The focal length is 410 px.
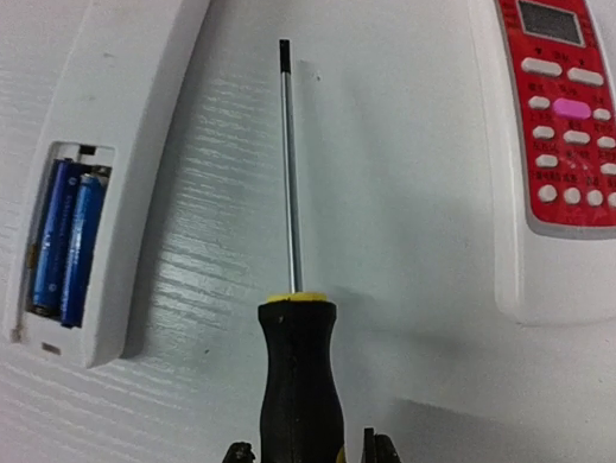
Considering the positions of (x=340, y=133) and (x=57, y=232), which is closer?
(x=57, y=232)

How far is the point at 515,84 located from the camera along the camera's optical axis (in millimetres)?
110

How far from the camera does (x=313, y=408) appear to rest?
0.079m

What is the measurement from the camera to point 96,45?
0.346ft

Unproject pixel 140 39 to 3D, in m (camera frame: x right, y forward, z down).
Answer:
(-0.049, 0.106, -0.058)

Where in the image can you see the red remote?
(564,134)

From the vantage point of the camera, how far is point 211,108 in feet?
0.410

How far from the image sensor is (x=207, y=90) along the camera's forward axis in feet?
0.413

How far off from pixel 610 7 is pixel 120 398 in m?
0.258

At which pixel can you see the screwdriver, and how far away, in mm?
(294, 360), 82 mm

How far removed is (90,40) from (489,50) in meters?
0.126

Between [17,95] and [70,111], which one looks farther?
[17,95]

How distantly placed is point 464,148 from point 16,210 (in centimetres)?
15.6

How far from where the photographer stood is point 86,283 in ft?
0.328

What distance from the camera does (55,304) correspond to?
3.93 inches

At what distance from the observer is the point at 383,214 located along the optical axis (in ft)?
0.399

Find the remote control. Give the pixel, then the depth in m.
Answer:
[129,122], 0.104 m

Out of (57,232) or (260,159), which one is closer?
(57,232)

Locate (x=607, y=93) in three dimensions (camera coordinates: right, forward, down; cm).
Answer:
(10.4, 11.0, -5.0)

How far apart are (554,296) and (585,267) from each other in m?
0.015
